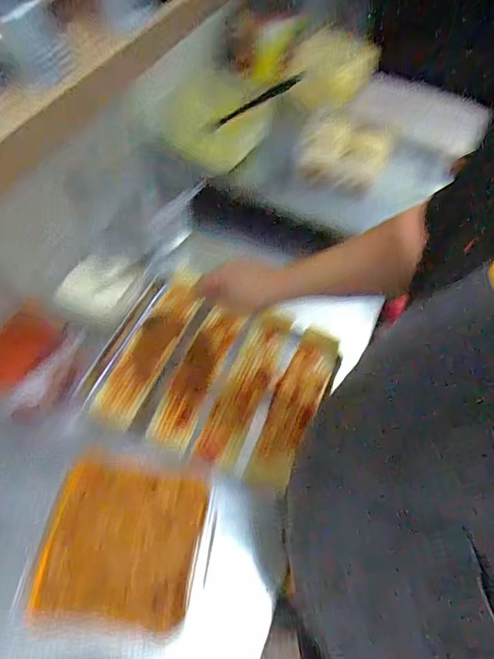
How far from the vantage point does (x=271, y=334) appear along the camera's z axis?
0.748 metres

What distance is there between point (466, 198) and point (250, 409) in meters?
0.465

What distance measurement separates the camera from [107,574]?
467 millimetres

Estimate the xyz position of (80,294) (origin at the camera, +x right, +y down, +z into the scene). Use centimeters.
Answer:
(-30.0, -6.3, 73.2)

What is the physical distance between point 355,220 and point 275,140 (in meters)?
0.243

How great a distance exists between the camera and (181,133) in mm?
889

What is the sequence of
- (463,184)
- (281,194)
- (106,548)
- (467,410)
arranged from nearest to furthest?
(467,410) < (463,184) < (106,548) < (281,194)

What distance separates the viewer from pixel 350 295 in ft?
1.900

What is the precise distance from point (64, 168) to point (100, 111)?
11.1cm

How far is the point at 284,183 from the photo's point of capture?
3.261ft

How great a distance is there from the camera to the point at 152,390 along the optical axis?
0.741 metres

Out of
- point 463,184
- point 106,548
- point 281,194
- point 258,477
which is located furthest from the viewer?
point 281,194

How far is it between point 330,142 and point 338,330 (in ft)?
1.347

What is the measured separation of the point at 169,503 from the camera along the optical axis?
20.11 inches

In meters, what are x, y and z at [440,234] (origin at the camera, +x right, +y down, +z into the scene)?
(0.212, -0.103, 0.443)

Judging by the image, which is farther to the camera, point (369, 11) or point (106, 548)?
point (369, 11)

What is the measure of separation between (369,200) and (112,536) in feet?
2.558

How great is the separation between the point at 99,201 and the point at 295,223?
39.4cm

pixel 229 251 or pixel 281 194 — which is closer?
pixel 229 251

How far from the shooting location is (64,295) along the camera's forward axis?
72.8 centimetres

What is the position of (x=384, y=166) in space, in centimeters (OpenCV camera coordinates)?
(29.2, -34.6, 85.9)

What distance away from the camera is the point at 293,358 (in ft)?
2.465

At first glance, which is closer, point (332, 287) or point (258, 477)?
point (332, 287)
